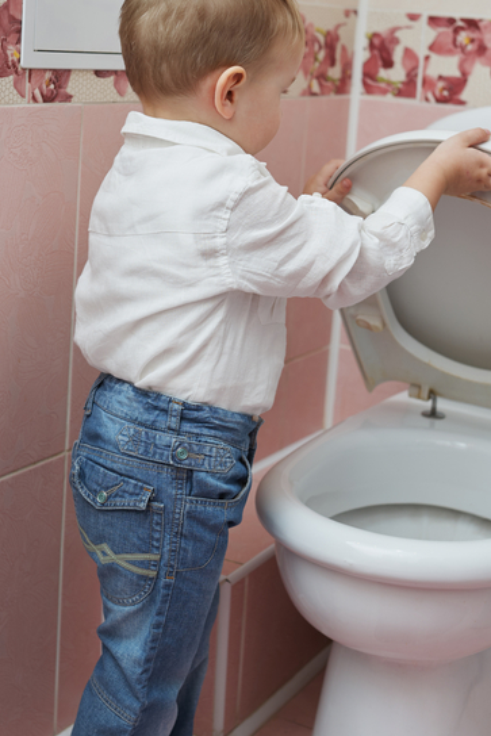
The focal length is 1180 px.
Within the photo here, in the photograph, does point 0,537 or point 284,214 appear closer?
point 284,214

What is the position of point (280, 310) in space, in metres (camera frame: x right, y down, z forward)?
(0.04, -0.06, 1.20)

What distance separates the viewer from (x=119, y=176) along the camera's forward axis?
114 centimetres

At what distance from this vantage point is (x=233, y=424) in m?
1.16

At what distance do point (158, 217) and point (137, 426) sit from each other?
0.67 feet

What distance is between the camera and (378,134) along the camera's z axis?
1.87 metres

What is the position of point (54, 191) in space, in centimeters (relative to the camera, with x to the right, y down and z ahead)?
(-21, -19, 128)

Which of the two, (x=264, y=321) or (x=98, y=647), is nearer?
(x=264, y=321)

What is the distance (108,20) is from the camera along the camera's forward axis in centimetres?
130

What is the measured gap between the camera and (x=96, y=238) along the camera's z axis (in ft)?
3.78

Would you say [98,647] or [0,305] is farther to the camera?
[98,647]

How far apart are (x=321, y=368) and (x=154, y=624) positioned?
86 cm

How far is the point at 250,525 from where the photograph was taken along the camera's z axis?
1637 millimetres

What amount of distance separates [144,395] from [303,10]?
78cm

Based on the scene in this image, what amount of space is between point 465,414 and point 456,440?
0.08m

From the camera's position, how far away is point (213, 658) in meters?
1.50

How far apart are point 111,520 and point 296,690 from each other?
2.04 ft

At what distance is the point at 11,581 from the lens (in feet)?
4.36

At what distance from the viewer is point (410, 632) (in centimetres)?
124

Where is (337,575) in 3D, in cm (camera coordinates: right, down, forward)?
(10, 21, 123)

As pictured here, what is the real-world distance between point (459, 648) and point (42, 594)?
478 millimetres
